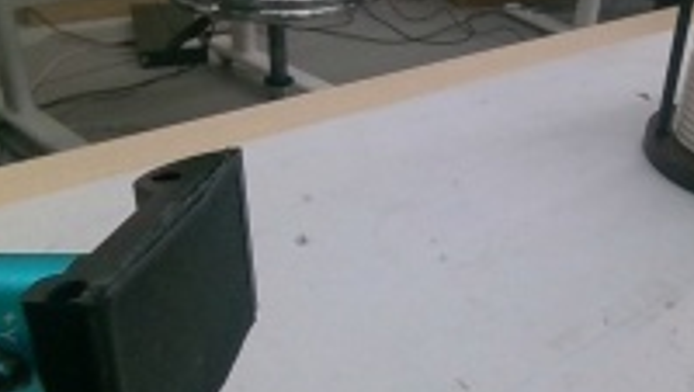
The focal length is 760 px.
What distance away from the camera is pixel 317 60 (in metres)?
2.21

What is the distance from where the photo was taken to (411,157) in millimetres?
383

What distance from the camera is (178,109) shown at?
1929 millimetres

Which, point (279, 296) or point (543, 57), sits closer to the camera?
point (279, 296)

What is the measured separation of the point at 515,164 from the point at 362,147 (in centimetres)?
7.9

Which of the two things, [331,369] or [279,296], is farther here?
[279,296]

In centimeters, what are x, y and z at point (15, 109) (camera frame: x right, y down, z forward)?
(-69.4, -18.6, 172.3)

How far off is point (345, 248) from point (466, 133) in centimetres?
12.5

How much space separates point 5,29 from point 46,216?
1.49 meters

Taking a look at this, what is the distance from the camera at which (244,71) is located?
2.08 m

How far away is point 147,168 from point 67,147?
1.31m

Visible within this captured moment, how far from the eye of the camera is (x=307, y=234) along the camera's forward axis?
1.069ft

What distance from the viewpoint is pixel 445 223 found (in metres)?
0.33

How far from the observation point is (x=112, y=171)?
372mm

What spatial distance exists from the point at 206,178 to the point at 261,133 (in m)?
0.32

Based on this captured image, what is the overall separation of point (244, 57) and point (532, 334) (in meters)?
1.88

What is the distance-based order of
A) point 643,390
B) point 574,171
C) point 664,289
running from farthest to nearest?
1. point 574,171
2. point 664,289
3. point 643,390

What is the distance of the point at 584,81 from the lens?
468mm

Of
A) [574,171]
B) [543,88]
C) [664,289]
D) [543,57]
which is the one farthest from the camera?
[543,57]

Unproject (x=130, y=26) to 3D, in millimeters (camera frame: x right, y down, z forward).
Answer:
(-640, -515, 2388)

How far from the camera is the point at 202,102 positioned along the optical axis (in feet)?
6.47

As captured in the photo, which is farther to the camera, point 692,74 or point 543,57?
point 543,57

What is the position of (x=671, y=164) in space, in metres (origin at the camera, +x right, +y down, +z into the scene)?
(0.161, -0.016, 0.355)
